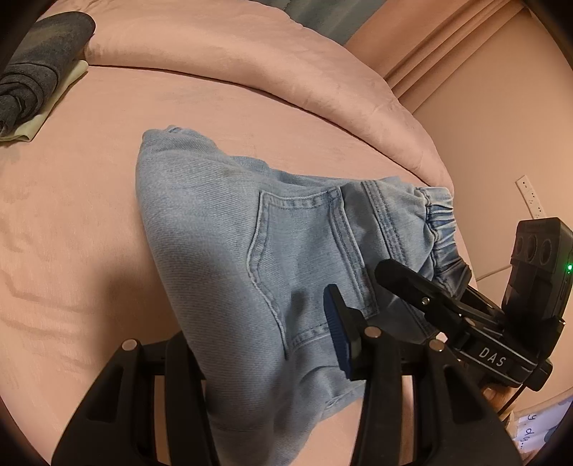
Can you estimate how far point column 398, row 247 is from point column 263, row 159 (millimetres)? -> approx. 139 millimetres
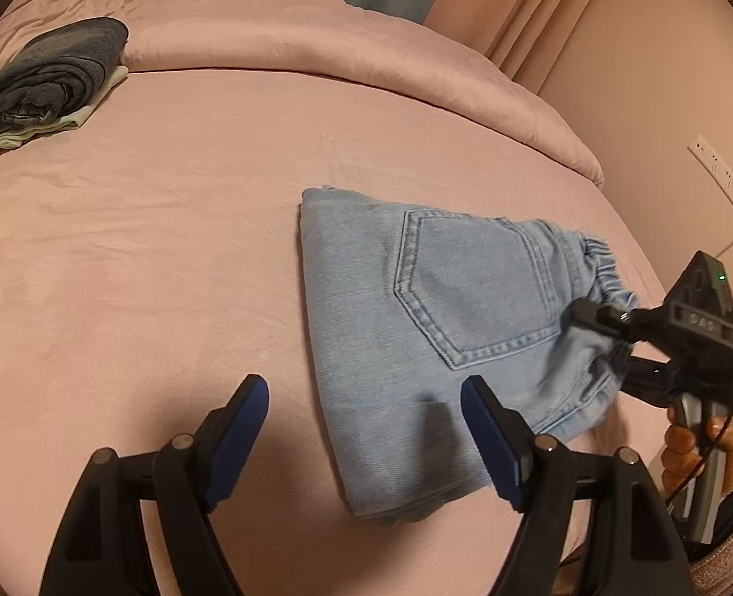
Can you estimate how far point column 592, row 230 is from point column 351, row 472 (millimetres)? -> approx. 549 millimetres
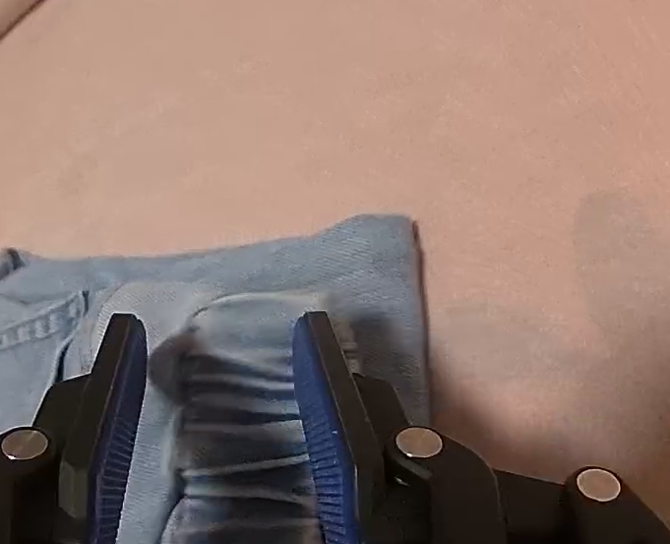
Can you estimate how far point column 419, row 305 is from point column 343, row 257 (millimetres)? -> approx. 24 millimetres
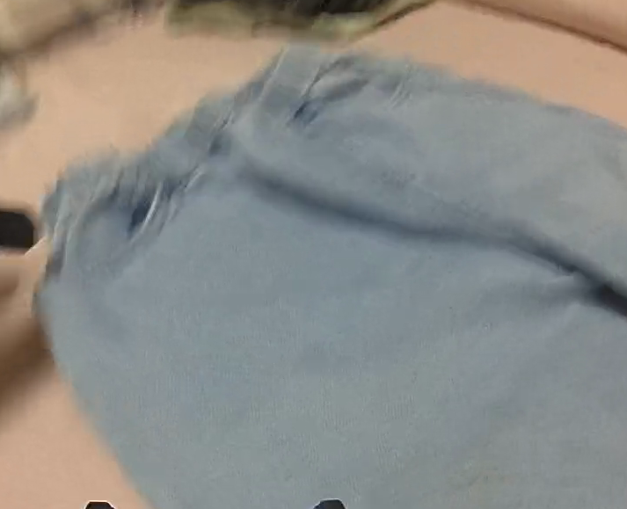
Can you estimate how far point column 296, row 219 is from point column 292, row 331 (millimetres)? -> approx. 53 millimetres
